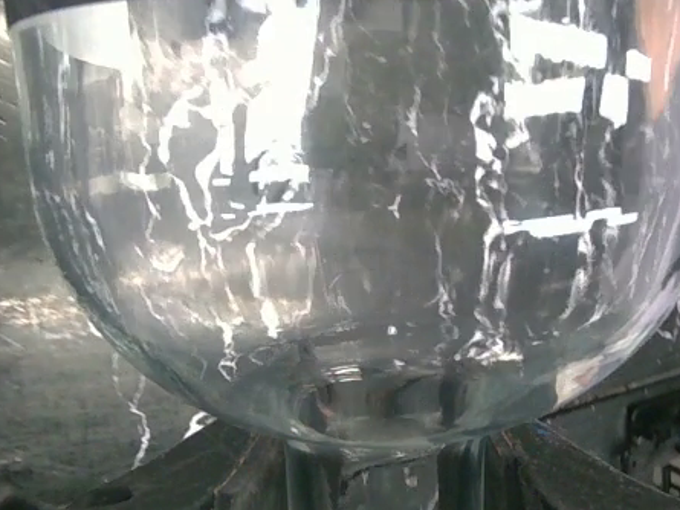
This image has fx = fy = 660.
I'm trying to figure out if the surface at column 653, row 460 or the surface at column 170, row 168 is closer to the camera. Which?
The surface at column 170, row 168

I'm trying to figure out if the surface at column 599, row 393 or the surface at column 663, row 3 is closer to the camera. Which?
The surface at column 663, row 3

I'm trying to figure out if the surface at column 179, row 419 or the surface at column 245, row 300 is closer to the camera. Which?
The surface at column 245, row 300

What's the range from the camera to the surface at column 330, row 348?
7.8 centimeters

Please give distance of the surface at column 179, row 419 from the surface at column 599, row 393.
36.3 centimeters

